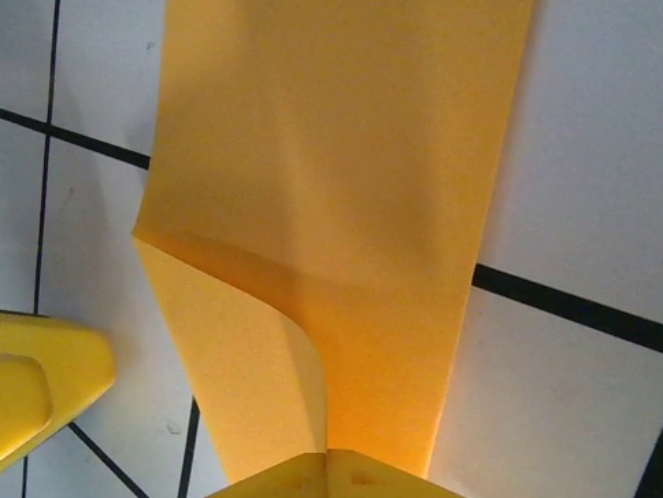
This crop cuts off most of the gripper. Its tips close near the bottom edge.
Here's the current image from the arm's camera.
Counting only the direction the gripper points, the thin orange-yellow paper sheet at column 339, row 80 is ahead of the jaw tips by 0.047 m.
